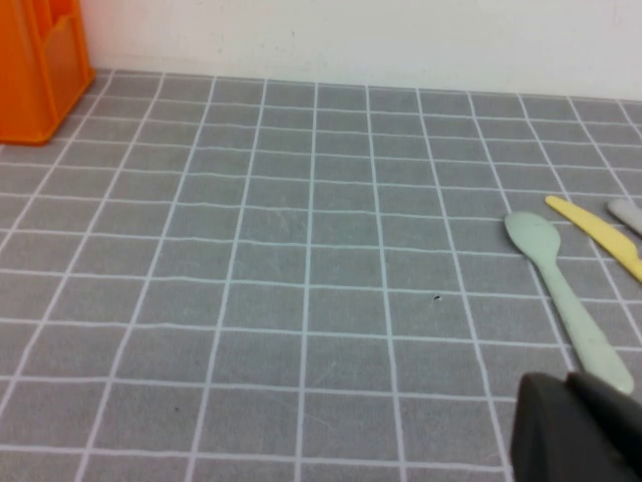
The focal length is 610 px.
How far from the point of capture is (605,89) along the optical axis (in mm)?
606

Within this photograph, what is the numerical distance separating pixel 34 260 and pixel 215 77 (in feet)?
0.914

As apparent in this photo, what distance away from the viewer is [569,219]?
0.457 m

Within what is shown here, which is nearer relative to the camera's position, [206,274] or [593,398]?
[593,398]

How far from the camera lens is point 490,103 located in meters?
0.589

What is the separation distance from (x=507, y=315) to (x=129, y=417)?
227 millimetres

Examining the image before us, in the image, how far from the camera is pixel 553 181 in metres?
0.496

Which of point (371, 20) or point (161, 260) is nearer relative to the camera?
point (161, 260)

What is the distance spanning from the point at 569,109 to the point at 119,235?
1.434ft

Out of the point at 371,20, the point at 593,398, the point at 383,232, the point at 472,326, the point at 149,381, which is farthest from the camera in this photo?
the point at 371,20

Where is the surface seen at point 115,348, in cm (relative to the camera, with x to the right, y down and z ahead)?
(-11.1, 5.2, 33.3)

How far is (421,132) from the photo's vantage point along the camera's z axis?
1.769ft

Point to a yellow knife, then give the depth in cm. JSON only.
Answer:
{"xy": [602, 236], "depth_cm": 44.1}

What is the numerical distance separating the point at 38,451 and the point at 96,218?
0.175 meters

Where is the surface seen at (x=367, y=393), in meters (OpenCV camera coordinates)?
(0.026, 0.074, 0.326)

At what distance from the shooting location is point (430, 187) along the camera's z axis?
0.476 m

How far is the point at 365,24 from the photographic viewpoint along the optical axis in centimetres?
55.6

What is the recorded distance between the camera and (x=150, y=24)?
0.553m
